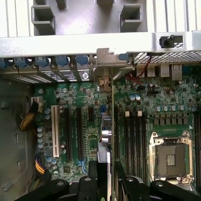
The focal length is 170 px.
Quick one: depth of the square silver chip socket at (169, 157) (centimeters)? 29.1 cm.
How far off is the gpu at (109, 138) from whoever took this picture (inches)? 5.3 in.
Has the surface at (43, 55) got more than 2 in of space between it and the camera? Yes.
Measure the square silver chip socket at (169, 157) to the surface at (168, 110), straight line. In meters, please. 0.082 m.
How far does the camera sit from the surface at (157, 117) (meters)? 0.291 m.
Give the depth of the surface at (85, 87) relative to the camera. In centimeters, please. 28.6 cm.
